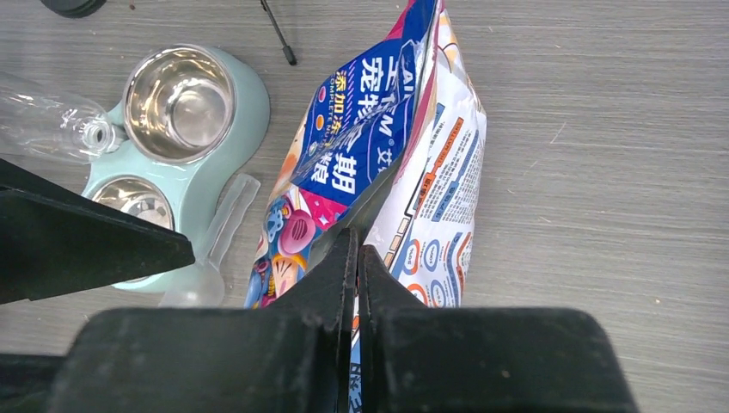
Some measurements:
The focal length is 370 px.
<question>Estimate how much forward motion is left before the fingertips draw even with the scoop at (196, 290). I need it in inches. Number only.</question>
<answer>4.6</answer>
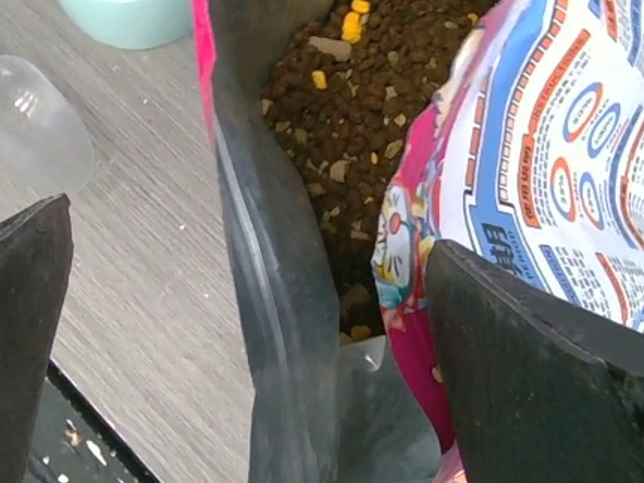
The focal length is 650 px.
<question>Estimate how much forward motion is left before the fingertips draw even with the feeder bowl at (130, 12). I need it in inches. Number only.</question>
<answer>11.0</answer>
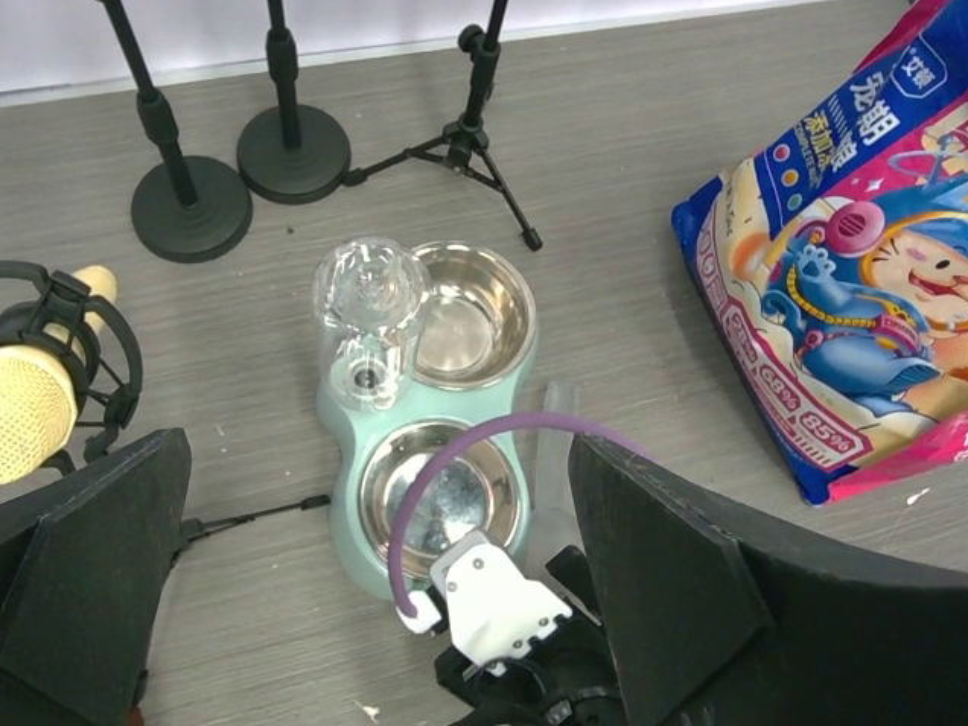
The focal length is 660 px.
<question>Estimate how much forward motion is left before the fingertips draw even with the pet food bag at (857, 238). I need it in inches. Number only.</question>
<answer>9.7</answer>
